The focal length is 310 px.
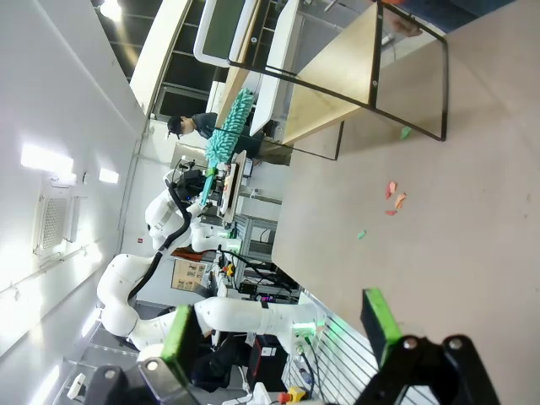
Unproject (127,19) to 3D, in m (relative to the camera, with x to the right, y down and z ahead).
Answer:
(-2.367, -3.133, 3.970)

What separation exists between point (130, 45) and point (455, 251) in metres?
5.295

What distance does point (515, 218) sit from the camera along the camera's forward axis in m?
0.288

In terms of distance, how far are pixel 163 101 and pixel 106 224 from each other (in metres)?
2.277

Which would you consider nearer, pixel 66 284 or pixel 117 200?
pixel 66 284

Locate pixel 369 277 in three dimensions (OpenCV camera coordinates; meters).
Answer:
(0.195, 0.136, 0.573)

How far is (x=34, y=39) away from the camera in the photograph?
4.635 ft

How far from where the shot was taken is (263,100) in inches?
79.06

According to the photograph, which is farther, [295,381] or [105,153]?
[105,153]

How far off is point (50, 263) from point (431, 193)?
3.320 m

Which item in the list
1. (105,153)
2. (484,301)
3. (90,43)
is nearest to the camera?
(484,301)

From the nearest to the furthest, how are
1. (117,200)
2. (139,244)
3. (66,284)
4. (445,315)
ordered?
1. (445,315)
2. (66,284)
3. (117,200)
4. (139,244)

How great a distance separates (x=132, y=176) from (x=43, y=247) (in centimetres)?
292.9

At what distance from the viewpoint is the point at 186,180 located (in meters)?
1.011

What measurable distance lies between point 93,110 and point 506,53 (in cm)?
362.4

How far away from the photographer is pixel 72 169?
2768mm

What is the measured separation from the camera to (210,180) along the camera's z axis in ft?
3.101

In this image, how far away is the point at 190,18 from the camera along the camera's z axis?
175.58 inches

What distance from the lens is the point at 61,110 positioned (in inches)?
86.73

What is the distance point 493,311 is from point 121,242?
5.792 m

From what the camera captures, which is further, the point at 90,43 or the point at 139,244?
the point at 139,244

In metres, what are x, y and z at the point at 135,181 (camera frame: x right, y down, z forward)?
(-2.434, -0.486, 5.108)

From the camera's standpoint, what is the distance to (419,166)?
1.604 ft
